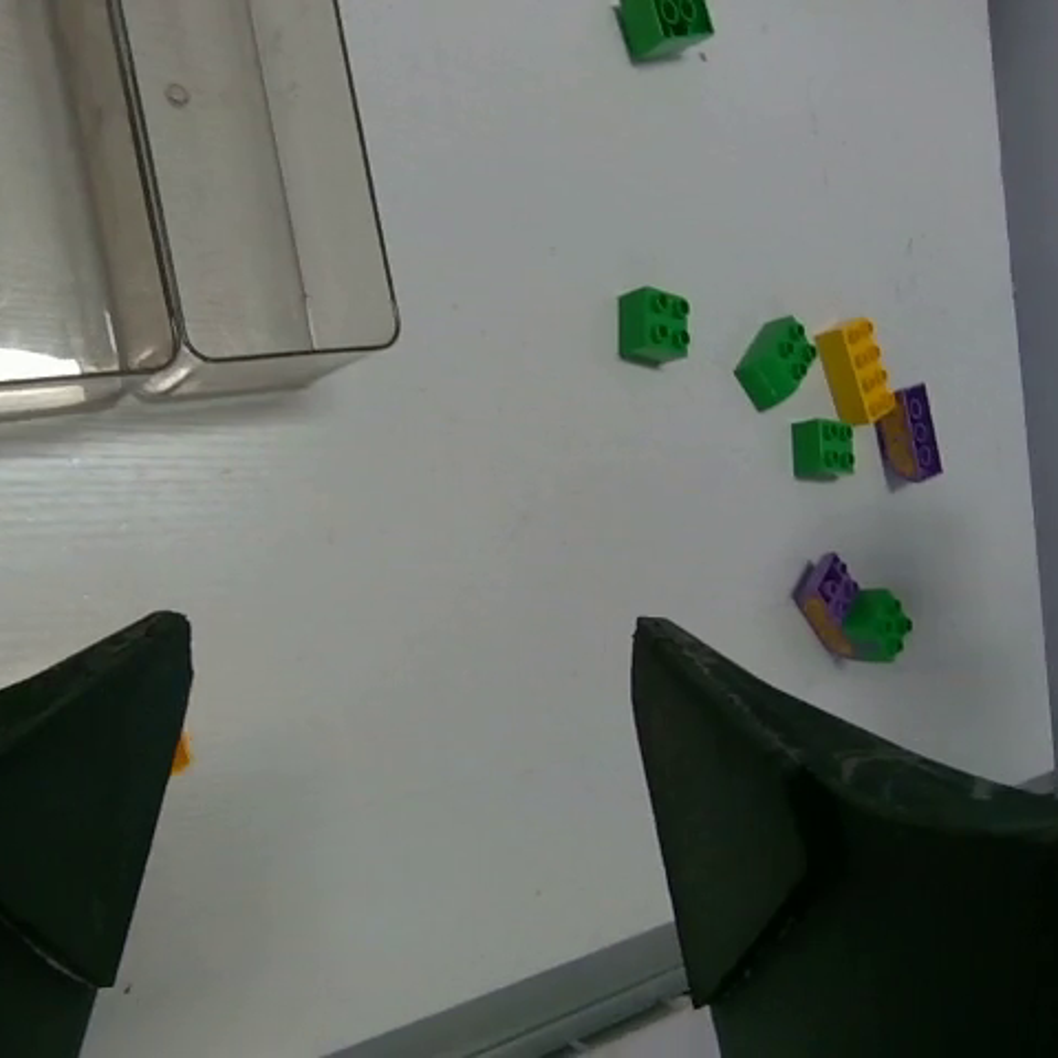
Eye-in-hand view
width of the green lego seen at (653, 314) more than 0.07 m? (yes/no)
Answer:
No
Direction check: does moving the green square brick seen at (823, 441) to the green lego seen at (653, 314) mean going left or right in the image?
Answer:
Left
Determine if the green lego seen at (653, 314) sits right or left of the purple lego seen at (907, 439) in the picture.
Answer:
Left
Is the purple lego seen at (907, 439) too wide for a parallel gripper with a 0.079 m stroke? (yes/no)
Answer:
No
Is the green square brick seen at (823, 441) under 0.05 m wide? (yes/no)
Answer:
Yes
